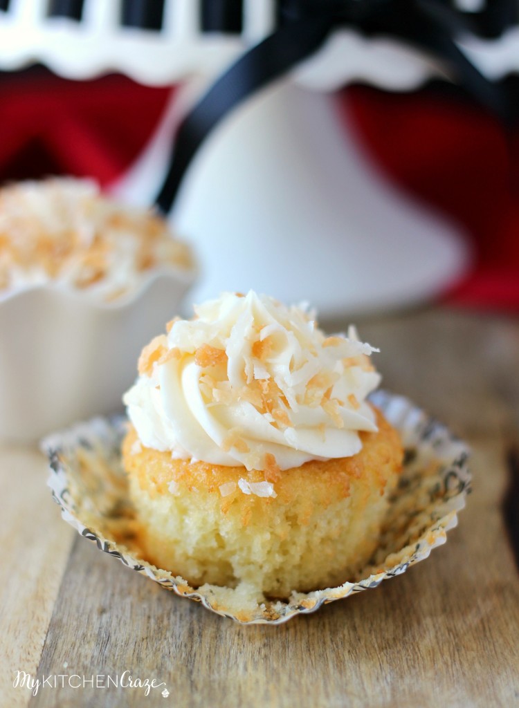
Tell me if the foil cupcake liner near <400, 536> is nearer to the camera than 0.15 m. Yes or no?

no

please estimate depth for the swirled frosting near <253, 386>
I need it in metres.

As far as I can tell, the swirled frosting near <253, 386> is 0.26 m from the camera.

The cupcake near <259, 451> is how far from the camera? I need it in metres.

The cupcake near <259, 451> lies at roughly 0.26 m from the camera.

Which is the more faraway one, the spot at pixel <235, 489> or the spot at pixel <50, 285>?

Checking the spot at pixel <235, 489> against the spot at pixel <50, 285>, the farther from the camera turns out to be the spot at pixel <50, 285>.

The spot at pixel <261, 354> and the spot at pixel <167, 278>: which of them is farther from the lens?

For the spot at pixel <261, 354> versus the spot at pixel <167, 278>, the deeper object is the spot at pixel <167, 278>.

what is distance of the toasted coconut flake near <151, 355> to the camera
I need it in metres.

The depth at the toasted coconut flake near <151, 355> is 0.27 m.

